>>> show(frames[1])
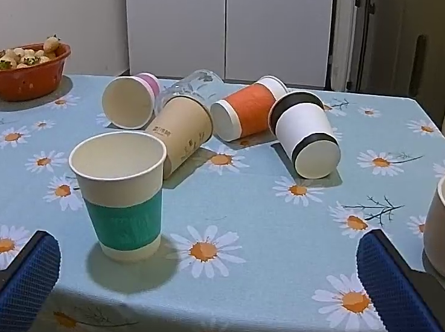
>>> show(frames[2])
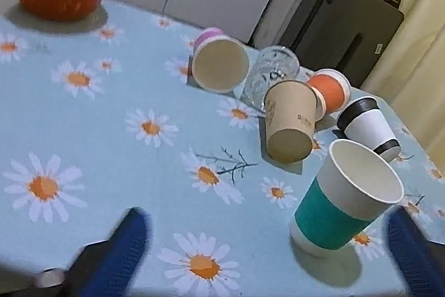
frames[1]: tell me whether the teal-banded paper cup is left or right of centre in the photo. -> left
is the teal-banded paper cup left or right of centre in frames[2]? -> right
